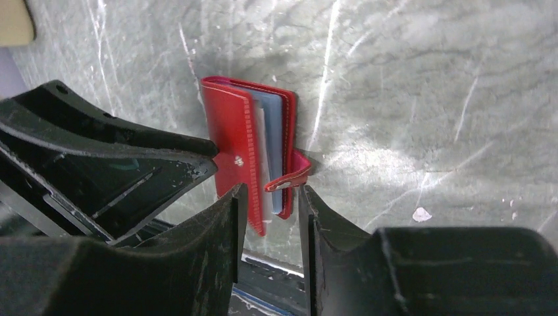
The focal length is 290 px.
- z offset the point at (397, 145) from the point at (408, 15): 2.7 centimeters
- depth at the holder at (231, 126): 19.3 centimeters
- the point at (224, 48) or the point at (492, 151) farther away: The point at (224, 48)
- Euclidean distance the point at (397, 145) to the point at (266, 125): 8.3 centimeters
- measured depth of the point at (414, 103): 14.6 centimeters
